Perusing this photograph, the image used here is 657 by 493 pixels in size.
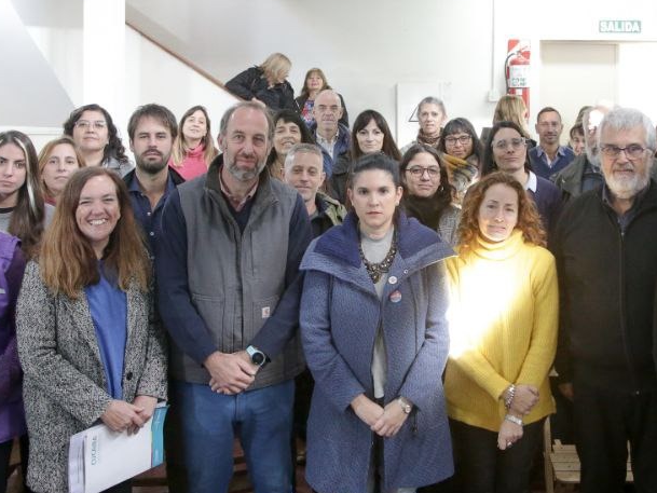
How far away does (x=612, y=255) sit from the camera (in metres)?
2.93

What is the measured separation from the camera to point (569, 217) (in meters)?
3.10

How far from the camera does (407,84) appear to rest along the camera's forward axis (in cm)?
991

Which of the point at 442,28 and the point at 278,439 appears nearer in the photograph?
the point at 278,439

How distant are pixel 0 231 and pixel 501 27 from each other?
777cm

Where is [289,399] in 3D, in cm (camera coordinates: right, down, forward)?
(-13, 53, 315)

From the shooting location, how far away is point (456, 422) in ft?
10.1

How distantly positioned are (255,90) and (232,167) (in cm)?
424

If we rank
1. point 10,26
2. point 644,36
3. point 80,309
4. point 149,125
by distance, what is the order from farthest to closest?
point 644,36
point 10,26
point 149,125
point 80,309

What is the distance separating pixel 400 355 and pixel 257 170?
30.6 inches

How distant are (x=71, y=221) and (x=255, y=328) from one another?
0.67m

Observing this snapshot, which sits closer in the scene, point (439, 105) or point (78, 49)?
point (439, 105)

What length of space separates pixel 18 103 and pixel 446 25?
4.50 m

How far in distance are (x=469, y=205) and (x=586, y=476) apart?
1018 millimetres

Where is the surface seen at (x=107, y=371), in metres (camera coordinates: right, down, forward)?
(-0.69, 0.39, 2.88)

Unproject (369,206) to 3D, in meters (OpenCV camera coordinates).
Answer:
(0.13, -0.13, 2.86)

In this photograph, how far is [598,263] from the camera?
2.96 meters

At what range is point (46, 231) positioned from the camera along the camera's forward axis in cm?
287

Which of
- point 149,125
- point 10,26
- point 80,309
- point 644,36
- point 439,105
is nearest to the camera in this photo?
point 80,309

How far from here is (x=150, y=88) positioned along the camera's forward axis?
9.37 meters

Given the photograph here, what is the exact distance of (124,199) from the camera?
2.95 metres

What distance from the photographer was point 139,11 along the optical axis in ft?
31.8

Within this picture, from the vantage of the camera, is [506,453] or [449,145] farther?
[449,145]
